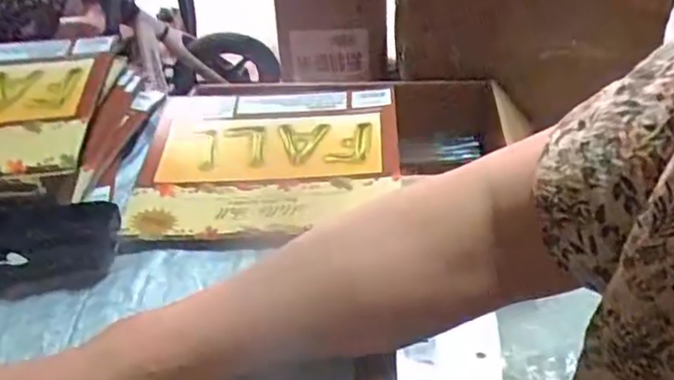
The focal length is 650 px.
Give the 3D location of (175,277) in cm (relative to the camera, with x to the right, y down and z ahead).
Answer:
(-10.6, 5.8, 42.8)

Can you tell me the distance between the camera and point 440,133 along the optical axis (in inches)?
57.82

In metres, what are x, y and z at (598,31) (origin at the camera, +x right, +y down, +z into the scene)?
(0.580, -0.351, 1.440)

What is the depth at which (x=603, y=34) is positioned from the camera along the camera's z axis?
4.703 feet

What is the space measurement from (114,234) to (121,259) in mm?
18

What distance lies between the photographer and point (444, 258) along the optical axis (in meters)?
0.332

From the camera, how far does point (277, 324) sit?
13.01 inches

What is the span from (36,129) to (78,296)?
0.149 meters

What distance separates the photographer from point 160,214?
45.6 centimetres

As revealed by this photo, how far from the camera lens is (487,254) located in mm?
332

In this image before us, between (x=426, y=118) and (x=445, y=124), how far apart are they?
0.209 feet

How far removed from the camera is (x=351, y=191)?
0.457 m

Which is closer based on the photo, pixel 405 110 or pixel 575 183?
pixel 575 183

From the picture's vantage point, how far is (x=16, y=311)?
0.415 m

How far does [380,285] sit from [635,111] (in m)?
0.145

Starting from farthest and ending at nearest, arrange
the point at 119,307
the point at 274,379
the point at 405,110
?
the point at 405,110 → the point at 119,307 → the point at 274,379

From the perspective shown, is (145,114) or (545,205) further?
(145,114)

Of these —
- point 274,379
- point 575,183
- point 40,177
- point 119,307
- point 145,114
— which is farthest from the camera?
point 145,114

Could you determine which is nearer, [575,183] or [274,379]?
[575,183]

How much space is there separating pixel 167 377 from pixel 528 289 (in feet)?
0.628

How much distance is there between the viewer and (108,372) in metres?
0.316

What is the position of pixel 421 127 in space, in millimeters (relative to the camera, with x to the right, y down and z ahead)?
(188, -139, 1444)

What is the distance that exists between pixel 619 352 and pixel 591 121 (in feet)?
0.345
